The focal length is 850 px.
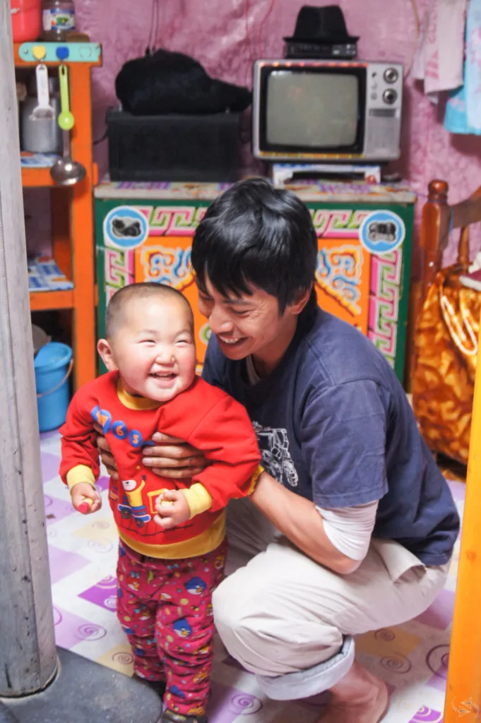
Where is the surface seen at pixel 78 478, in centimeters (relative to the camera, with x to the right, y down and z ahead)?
(-25, 18, 132)

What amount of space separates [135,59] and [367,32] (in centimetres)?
89

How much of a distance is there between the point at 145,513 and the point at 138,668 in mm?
382

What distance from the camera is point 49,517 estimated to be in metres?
2.23

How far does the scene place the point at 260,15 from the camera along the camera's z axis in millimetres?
3029

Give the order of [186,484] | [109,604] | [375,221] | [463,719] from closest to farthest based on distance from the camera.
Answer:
1. [463,719]
2. [186,484]
3. [109,604]
4. [375,221]

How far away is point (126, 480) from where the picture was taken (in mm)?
1322

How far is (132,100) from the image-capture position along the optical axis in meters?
2.73

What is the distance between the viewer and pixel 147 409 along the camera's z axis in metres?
1.32

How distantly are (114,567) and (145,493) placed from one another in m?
0.74

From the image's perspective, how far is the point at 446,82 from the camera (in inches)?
110

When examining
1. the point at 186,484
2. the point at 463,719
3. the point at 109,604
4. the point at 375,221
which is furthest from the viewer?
the point at 375,221

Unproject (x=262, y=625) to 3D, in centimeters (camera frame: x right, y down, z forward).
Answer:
(3, 40, 129)

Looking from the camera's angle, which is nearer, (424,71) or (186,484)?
(186,484)

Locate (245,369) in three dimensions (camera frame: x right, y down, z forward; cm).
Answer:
(1, 1, 146)

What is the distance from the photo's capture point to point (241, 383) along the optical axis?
4.76ft

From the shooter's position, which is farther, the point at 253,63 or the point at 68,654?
the point at 253,63

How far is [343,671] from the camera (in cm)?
134

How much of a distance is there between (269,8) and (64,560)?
207 centimetres

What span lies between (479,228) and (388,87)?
0.60 metres

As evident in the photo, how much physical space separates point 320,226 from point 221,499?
1.61 metres

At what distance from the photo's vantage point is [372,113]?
2771 mm
